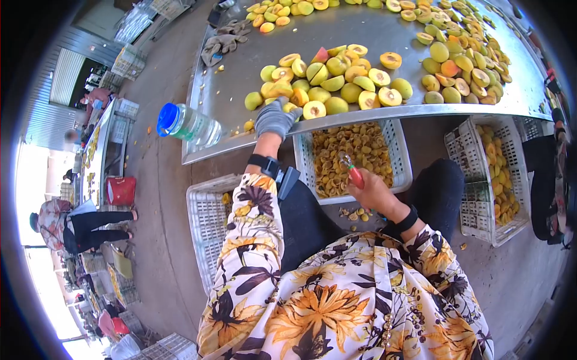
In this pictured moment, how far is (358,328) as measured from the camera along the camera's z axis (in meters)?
0.157

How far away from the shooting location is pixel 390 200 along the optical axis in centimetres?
31.5

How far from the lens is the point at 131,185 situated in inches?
46.42

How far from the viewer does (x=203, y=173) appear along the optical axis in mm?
1048

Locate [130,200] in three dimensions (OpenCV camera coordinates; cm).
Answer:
(-158.1, 13.6, 122.3)

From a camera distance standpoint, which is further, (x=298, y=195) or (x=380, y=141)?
(x=380, y=141)

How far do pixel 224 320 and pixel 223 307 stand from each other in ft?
0.063

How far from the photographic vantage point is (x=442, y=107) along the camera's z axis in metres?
0.326

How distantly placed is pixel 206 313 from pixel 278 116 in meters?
0.362

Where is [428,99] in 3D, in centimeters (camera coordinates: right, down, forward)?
(35.1, -23.2, 36.1)

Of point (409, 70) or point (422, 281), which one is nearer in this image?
point (422, 281)

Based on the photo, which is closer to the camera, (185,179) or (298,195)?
(298,195)

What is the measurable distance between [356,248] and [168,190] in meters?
1.321

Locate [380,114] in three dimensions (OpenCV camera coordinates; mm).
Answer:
(186, -161, 362)

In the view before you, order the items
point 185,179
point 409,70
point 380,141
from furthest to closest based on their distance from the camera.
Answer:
point 185,179 > point 380,141 > point 409,70

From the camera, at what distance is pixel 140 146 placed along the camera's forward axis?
128.6 cm

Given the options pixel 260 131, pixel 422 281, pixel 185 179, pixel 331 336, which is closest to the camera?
pixel 331 336

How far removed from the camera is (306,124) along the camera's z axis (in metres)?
0.416

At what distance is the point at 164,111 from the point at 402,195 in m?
0.722

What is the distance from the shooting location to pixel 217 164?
1.013 meters

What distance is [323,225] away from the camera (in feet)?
1.562

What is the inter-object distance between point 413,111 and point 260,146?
13.86 inches

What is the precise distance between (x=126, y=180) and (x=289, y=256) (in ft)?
5.489
